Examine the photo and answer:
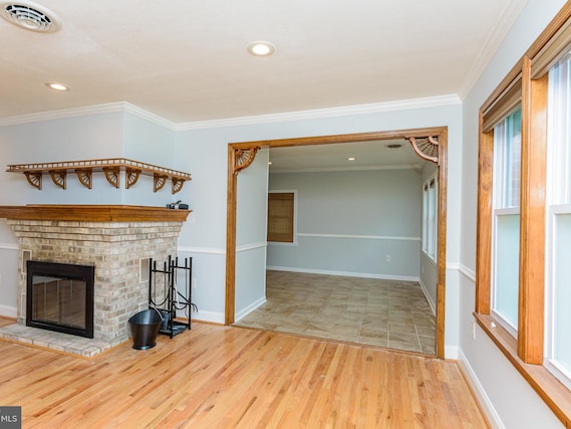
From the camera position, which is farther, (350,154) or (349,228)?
(349,228)

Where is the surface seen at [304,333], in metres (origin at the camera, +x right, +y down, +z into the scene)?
(0.21, 1.31, 3.59)

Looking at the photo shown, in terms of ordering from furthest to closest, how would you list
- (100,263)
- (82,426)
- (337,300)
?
(337,300)
(100,263)
(82,426)

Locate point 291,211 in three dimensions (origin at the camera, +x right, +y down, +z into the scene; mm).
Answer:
(131, -70, 7586)

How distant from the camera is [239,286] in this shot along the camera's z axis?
4058 millimetres

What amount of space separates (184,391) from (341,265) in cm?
518

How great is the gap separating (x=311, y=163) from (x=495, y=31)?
15.2 feet

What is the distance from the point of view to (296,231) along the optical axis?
7.51m

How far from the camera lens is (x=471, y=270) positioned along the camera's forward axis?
8.43 ft

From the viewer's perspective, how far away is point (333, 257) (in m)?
7.17

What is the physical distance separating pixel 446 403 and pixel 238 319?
237 centimetres

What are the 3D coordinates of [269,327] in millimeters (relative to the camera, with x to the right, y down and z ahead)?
(-192, 1308, 3753)

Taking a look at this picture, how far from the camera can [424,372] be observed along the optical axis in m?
2.73

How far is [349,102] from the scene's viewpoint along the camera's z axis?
3160 millimetres

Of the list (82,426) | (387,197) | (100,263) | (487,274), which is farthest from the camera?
(387,197)

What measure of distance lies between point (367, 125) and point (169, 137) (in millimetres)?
2320

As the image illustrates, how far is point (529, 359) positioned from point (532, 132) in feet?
3.44

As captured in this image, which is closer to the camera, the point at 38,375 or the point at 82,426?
the point at 82,426

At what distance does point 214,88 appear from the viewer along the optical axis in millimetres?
2825

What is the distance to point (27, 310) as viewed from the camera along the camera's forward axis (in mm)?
3309

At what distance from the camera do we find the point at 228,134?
3744mm

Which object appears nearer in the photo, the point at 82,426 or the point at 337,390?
the point at 82,426

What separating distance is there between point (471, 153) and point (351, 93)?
1109 mm
